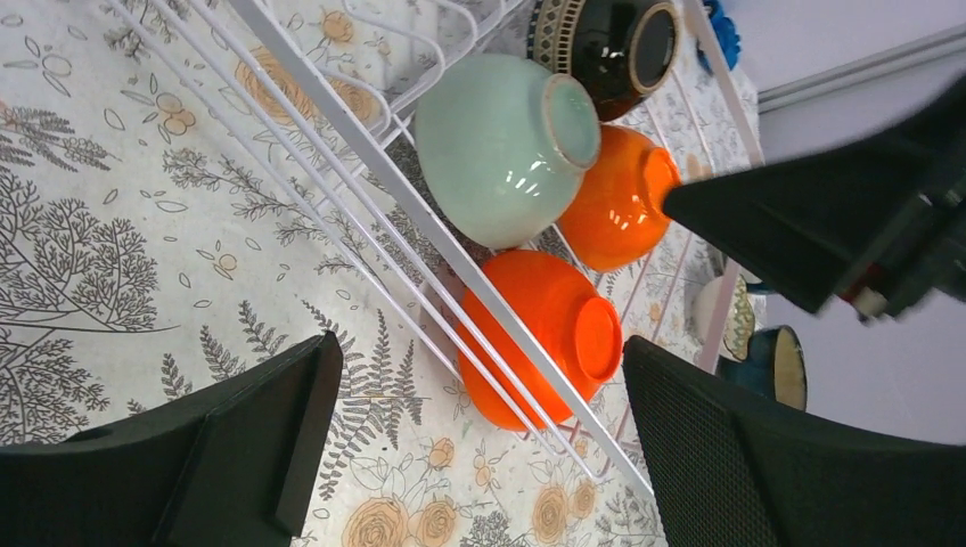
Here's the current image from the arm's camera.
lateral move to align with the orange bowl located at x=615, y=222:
9 centimeters right
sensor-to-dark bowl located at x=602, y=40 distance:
27 centimeters
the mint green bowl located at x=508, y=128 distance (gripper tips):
14 centimeters
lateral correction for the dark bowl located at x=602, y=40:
7 centimeters right
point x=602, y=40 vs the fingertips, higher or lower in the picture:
higher
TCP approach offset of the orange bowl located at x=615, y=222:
16 centimeters
